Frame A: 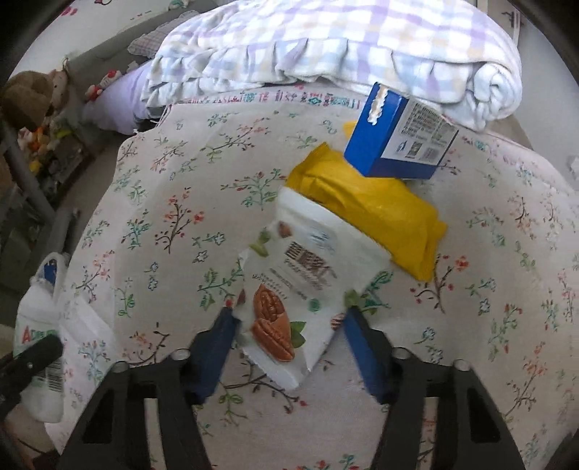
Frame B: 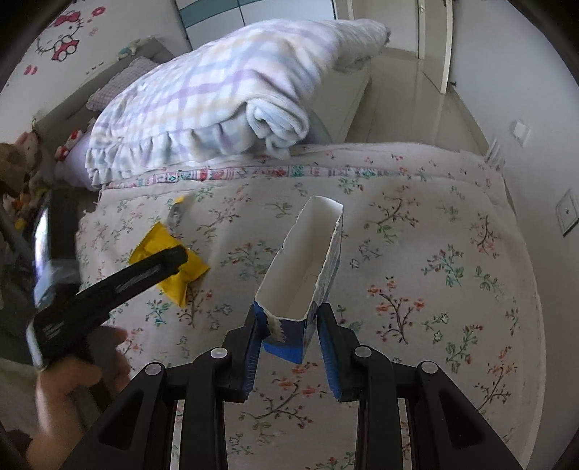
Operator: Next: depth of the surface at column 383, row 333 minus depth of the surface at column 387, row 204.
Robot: about -0.061m
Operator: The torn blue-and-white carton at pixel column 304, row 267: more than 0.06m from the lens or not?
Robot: yes
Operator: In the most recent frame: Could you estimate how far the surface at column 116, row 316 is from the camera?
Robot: about 0.217m
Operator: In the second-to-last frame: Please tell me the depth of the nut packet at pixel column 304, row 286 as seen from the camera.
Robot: about 0.115m
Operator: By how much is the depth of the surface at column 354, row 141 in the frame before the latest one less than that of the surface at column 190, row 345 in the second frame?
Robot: 0.071m
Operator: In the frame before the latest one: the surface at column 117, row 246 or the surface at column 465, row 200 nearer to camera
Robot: the surface at column 465, row 200
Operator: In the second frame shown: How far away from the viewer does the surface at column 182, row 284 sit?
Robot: about 0.213m
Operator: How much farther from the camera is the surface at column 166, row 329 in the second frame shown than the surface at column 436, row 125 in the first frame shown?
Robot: 0.099m
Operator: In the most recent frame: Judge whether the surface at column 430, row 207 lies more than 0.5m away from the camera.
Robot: no
